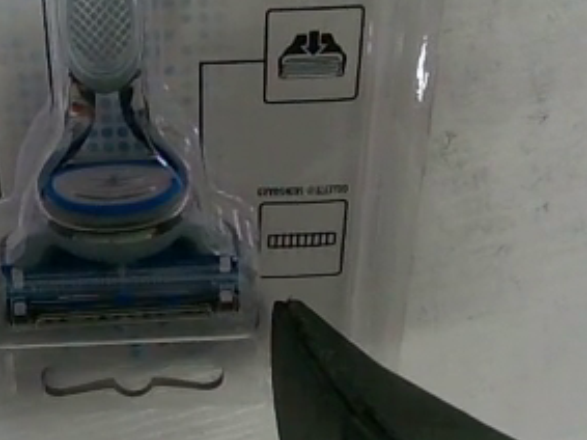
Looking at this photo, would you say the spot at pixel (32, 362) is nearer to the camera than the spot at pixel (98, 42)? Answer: No
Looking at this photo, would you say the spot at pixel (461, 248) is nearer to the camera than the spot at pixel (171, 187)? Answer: No
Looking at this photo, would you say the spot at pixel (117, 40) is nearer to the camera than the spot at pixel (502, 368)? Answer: Yes
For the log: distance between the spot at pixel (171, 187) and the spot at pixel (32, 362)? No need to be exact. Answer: Around 5 cm
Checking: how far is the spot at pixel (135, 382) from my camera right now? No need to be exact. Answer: Around 16 cm
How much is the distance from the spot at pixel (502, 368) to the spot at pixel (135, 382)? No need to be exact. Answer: Around 8 cm
